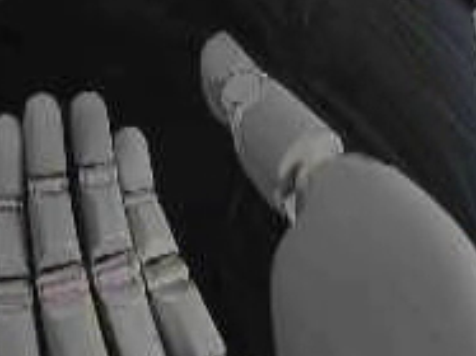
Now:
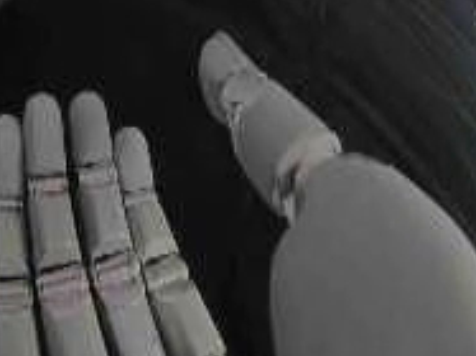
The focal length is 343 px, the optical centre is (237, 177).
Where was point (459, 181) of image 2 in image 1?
[445, 184]
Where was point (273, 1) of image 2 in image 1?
[257, 7]
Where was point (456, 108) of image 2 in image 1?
[442, 110]
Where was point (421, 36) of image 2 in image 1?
[406, 40]
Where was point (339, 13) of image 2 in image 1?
[324, 19]
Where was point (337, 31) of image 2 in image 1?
[321, 36]
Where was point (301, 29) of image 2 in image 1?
[285, 35]
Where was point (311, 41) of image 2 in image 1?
[295, 47]
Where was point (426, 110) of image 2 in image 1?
[411, 114]
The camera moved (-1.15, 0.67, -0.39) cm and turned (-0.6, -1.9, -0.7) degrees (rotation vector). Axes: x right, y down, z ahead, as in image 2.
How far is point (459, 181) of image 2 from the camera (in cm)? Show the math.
Same point in image 1: (445, 184)
Lens distortion: too large to triangulate
Depth ≈ 118.0 cm
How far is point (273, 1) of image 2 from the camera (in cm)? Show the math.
Same point in image 1: (257, 7)
Lens distortion: too large to triangulate
Depth ≈ 102.8 cm
